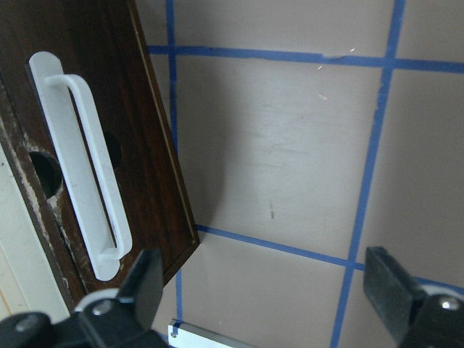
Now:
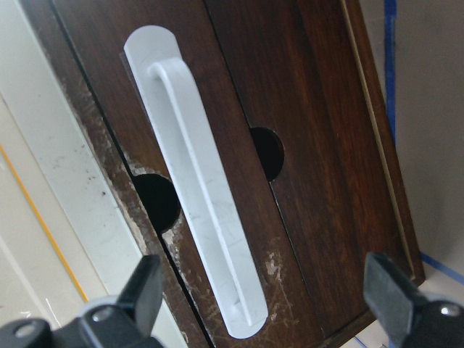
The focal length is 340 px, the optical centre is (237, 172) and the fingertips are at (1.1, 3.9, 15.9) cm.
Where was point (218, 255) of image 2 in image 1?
[90, 216]
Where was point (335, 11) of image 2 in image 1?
[142, 71]
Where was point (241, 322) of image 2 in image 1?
[105, 267]
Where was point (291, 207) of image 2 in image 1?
[127, 188]
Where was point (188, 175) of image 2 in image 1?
[72, 154]
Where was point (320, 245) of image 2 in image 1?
[145, 216]
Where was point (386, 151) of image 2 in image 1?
[173, 159]
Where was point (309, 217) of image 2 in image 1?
[138, 196]
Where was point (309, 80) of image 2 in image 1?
[132, 108]
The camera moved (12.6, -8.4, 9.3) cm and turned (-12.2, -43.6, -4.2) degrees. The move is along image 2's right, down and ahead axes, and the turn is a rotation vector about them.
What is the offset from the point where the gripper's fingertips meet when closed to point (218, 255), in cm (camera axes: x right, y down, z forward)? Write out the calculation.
Same point in image 1: (90, 216)
Lens distortion: small
With the camera's turn undone = (90, 216) rotated by (12.2, 43.6, 4.2) degrees = (363, 139)
Parallax in x = 363 - 218 = 145 px
Pixels from centre = 363 - 237 = 126 px
Depth = (focal length * move right - pixels from centre * move ahead) / parallax = (340 * 12.6 - 126 * 9.3) / 145 = (4284 - 1171.8) / 145 = 3112.2 / 145 = 21.5 cm
Right of the camera = (x - centre x) * depth / focal length = (218 - 237) * 21.5 / 340 = -1.2 cm
Down from the camera = (y - centre y) * depth / focal length = (255 - 172) * 21.5 / 340 = 5.2 cm
Offset = (right, down, depth) - fingertips = (-1.2, 5.2, 21.5) - (1.1, 3.9, 15.9) = (-2.3, 1.3, 5.6) cm
Is that point where the fingertips would close? no
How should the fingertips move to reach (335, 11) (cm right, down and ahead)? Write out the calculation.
Same point in image 1: (142, 71)
Lens distortion: small
With the camera's turn undone = (142, 71) rotated by (12.2, 43.6, 4.2) degrees = (436, -31)
Parallax in x = 436 - 335 = 101 px
Pixels from centre = 436 - 237 = 199 px
Depth = (focal length * move right - pixels from centre * move ahead) / parallax = (340 * 12.6 - 199 * 9.3) / 101 = (4284 - 1850.7) / 101 = 2433.3 / 101 = 24.1 cm
Right of the camera = (x - centre x) * depth / focal length = (335 - 237) * 24.1 / 340 = 6.9 cm
Down from the camera = (y - centre y) * depth / focal length = (11 - 172) * 24.1 / 340 = -11.4 cm
Offset = (right, down, depth) - fingertips = (6.9, -11.4, 24.1) - (1.1, 3.9, 15.9) = (5.8, -15.3, 8.2) cm
Is that point where the fingertips would close? no
